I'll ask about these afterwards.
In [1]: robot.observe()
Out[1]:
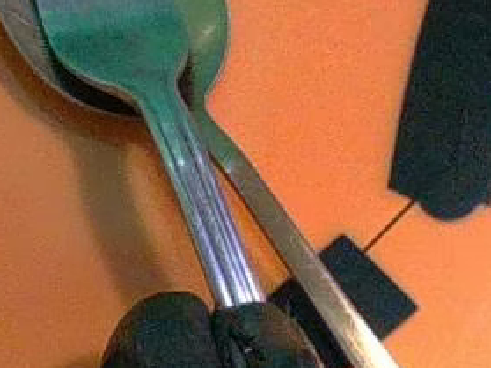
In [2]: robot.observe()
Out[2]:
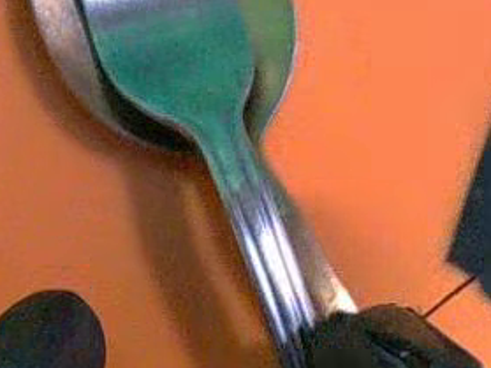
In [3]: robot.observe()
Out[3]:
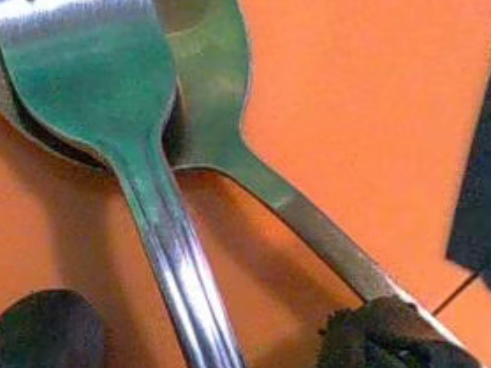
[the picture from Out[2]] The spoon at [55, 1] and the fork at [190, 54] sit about 2.5 cm from each other.
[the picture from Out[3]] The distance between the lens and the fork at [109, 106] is 10.2 cm.
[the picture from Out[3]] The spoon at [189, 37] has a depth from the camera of 10.8 cm.
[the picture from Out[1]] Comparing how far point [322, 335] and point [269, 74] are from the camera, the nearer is point [322, 335].
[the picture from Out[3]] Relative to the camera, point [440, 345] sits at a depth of 7.9 cm.
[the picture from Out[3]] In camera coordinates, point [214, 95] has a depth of 10.7 cm.
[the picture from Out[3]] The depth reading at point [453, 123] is 11.9 cm.
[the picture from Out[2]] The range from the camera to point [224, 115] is 11.4 cm.
